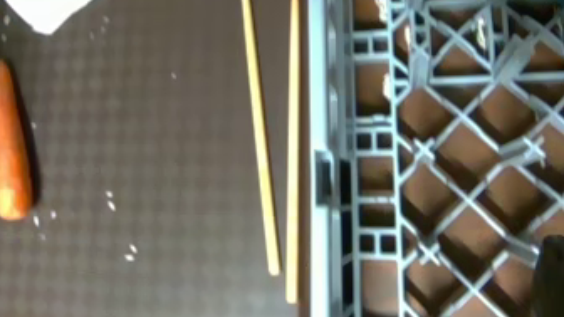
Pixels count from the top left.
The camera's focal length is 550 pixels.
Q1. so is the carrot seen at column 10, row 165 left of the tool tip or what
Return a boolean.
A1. True

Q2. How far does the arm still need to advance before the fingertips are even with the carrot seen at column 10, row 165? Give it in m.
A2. 0.29 m.

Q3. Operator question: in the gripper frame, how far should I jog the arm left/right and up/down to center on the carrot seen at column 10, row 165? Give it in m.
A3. 0.20 m to the left; 0.16 m down.

